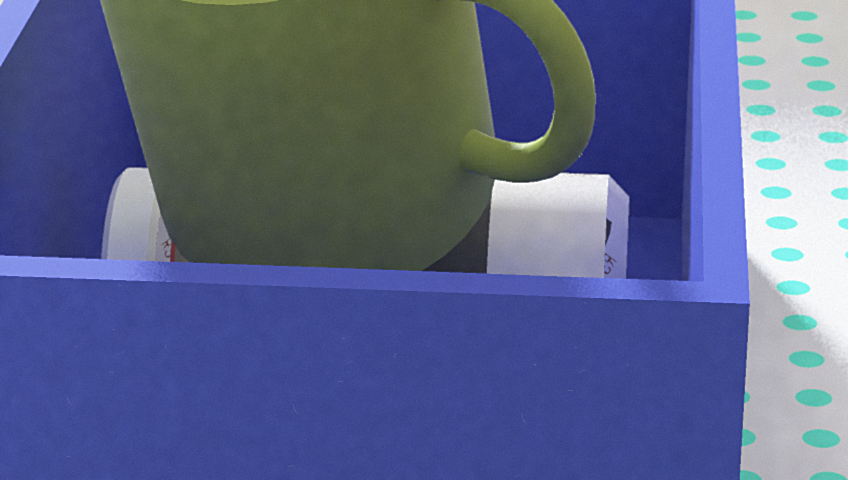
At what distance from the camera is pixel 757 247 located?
89.0 cm

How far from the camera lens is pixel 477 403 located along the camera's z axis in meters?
0.607

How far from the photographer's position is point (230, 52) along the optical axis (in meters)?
0.631

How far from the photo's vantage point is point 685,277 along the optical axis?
80.8cm

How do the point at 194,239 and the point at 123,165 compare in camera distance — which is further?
the point at 123,165

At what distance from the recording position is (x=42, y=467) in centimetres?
62.4

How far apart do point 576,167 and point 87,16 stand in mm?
174

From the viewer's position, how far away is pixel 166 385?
2.007ft

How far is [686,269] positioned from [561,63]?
170mm

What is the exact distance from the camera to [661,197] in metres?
0.900

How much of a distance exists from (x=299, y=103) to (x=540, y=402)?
0.094 meters

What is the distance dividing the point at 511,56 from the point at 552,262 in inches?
5.77

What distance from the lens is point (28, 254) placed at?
75.4 cm

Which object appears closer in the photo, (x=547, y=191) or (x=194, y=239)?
(x=194, y=239)

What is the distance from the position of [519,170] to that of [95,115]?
0.676ft

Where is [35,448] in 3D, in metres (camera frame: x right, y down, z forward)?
(-0.088, 0.047, 0.622)

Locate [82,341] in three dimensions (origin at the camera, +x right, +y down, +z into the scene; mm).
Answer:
(-75, 22, 609)

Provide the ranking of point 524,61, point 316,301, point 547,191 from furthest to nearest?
point 524,61, point 547,191, point 316,301

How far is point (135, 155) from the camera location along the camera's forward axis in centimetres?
90.9

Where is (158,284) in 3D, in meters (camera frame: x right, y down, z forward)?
(-0.058, 0.010, 0.601)

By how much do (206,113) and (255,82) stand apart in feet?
0.061

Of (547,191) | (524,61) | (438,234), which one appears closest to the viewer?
(438,234)
